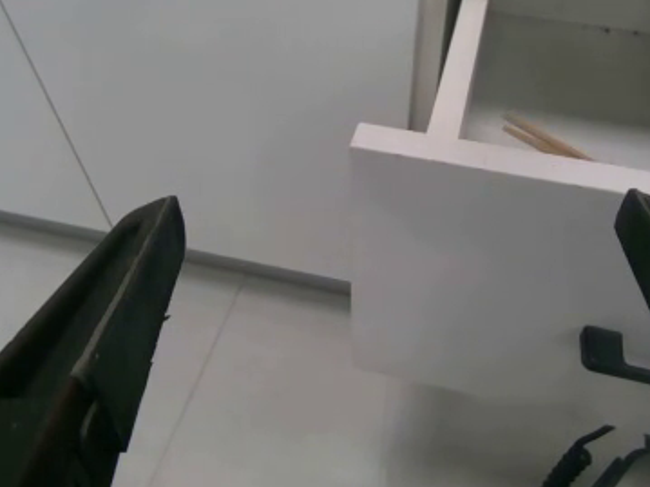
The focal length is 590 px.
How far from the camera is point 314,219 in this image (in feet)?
1.976

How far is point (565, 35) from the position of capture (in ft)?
1.930

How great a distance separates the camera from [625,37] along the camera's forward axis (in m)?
0.585

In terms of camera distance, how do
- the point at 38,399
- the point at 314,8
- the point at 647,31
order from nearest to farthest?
the point at 38,399 → the point at 314,8 → the point at 647,31

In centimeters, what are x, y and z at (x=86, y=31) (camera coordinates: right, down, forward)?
(-20.1, -17.8, 49.9)

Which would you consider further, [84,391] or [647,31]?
[647,31]

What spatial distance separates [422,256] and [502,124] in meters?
0.254

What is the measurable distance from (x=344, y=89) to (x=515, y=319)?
0.802 feet

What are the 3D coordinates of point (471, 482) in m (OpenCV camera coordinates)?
(0.156, 0.256, 0.613)

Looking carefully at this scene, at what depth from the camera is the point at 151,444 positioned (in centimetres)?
66.2

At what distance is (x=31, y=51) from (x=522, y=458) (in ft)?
2.086

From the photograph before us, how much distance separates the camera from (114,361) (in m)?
0.094

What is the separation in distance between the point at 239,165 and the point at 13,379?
500 millimetres

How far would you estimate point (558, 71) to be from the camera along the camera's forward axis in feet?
1.802

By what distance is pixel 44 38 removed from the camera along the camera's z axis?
1.707ft

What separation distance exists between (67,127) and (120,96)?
9.2cm

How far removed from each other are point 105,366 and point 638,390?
321 millimetres

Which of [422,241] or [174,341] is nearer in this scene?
[422,241]

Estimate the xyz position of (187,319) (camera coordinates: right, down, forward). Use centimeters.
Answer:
(-17.6, 9.7, 75.4)

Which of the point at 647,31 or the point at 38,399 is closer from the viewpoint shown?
the point at 38,399

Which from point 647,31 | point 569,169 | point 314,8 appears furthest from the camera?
point 647,31

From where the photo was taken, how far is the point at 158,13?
466 millimetres

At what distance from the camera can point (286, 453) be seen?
25.38 inches
